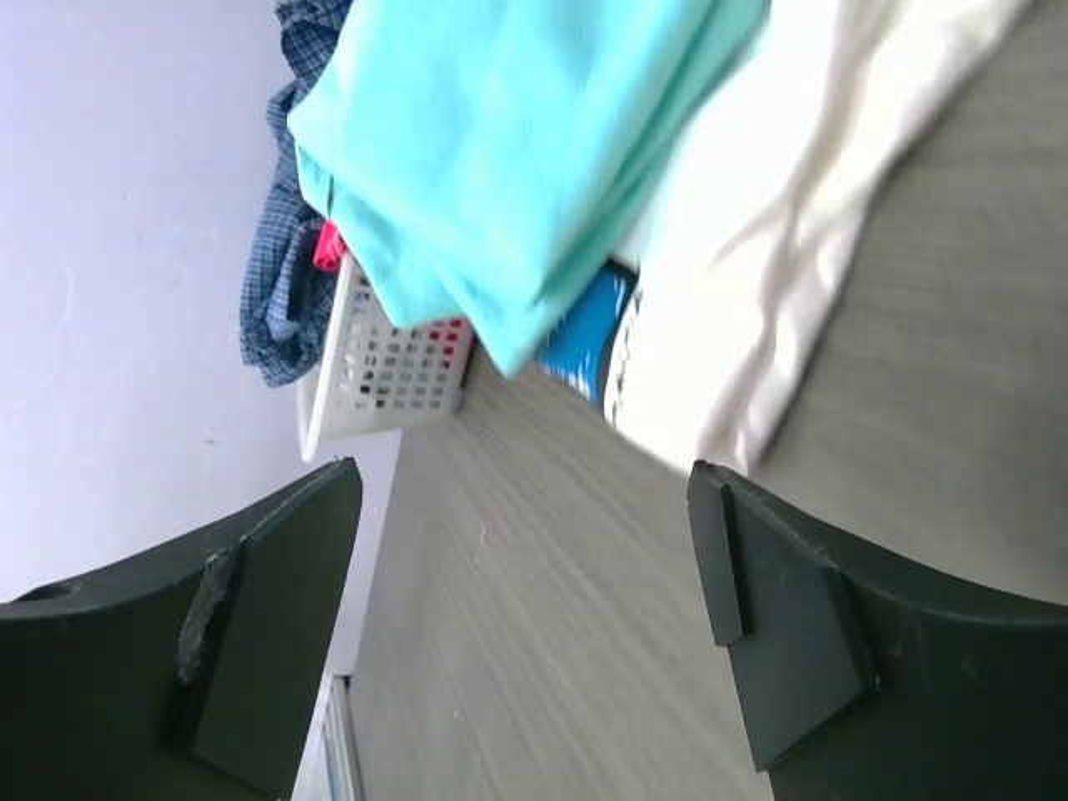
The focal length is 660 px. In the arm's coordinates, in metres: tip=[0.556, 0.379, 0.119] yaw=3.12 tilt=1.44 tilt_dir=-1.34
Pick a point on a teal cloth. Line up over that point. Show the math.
Teal cloth: pixel (484, 141)
Where the gripper would land: (812, 522)
Offset right in the picture: about -0.015 m
Offset up in the picture: about 0.113 m
Picture right, in the arm's axes = (cos(yaw), sin(yaw)) = (cos(3.12), sin(3.12)) = (-1.000, 0.022)
Picture up, in the arm's axes = (-sin(yaw), cos(yaw)) = (-0.022, -1.000)
Move = offset right * picture right + offset up * picture up = -0.015 * (-1.000, 0.022) + 0.113 * (-0.022, -1.000) = (0.013, -0.113) m
Target = tip + move = (0.556, 0.379) + (0.013, -0.113) = (0.569, 0.266) m
Length of the move = sqrt(0.013^2 + (-0.113)^2) = 0.114 m
Lined up to begin with (within 0.02 m)? 0.114 >= 0.02, so no
